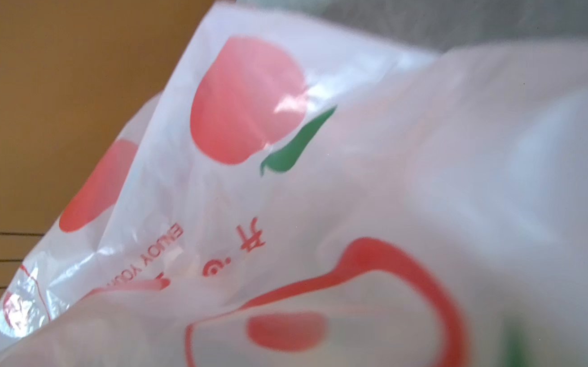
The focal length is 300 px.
Is distance camera to the spot at (160,31) smaller than 16 cm? Yes or no? no
Is distance camera to the spot at (15,29) smaller than 14 cm? Yes or no? no
Is distance camera to the spot at (93,72) smaller than 50 cm? Yes or no? yes
Is distance camera to the spot at (110,72) smaller than 20 cm? Yes or no? no
Is distance camera to the spot at (411,4) smaller than 10 cm? Yes or no? no
Is distance camera to the spot at (12,153) smaller than 70 cm? Yes or no? yes
